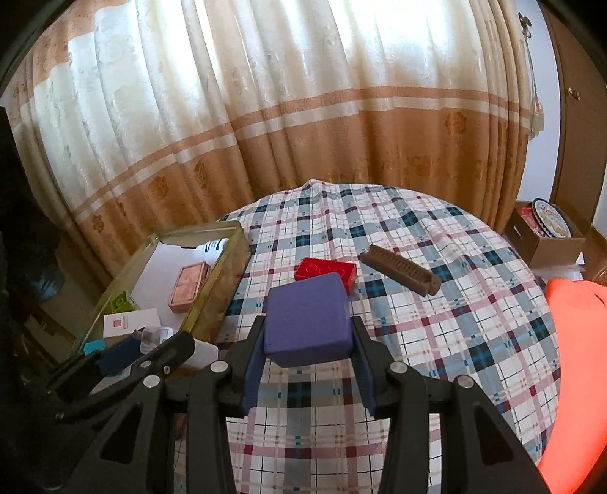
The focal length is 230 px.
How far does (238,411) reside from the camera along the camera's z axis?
6.4cm

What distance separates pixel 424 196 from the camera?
0.346 metres

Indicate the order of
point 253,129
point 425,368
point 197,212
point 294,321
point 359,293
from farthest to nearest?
point 197,212, point 253,129, point 359,293, point 425,368, point 294,321

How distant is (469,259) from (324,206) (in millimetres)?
237

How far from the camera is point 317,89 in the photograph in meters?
0.438

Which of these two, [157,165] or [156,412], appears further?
[157,165]

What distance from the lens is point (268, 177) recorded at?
60.2 centimetres

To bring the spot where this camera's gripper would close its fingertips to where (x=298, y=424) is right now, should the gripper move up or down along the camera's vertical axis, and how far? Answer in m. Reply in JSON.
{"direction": "down", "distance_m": 0.095}

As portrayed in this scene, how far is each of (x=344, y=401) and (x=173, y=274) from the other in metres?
0.297

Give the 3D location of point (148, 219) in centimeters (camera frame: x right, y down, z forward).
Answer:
(-57.8, -15.6, 70.4)

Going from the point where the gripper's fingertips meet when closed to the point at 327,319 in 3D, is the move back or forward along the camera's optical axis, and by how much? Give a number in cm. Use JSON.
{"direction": "back", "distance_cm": 3.2}

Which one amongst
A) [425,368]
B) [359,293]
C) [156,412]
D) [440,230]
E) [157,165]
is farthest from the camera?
[157,165]

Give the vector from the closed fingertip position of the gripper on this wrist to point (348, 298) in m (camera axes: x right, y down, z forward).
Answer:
(0.045, 0.002, 0.114)

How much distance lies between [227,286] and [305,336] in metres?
0.194

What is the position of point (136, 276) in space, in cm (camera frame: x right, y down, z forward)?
(-28.3, 2.4, 31.4)

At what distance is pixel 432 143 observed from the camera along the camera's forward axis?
0.550 metres

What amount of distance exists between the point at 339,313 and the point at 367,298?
0.151 metres

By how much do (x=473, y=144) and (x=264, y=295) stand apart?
2.357ft

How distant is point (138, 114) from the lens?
0.465 meters

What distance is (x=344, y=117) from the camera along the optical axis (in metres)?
0.459

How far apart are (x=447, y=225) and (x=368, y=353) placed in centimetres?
27.6

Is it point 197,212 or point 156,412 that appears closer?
point 156,412

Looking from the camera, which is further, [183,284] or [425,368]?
[183,284]

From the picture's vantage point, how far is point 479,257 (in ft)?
0.737

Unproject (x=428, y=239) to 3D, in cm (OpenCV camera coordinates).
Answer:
(16.2, -2.8, 27.6)

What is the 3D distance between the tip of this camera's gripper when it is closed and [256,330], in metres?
0.037

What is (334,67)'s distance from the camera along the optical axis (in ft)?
1.250
